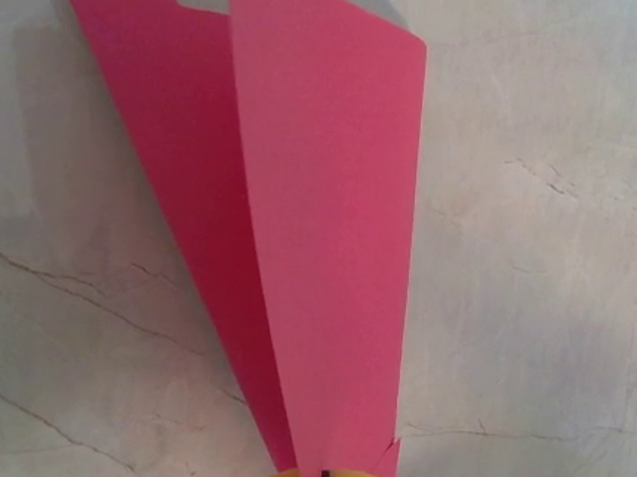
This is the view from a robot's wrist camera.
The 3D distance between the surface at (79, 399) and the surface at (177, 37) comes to 0.068 meters.
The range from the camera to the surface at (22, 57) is 0.092 meters.
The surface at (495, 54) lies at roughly 0.153 meters from the camera.
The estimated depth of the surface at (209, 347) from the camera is 0.120 meters.
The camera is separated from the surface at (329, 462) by 0.151 meters.
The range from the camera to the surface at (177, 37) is 0.105 meters.
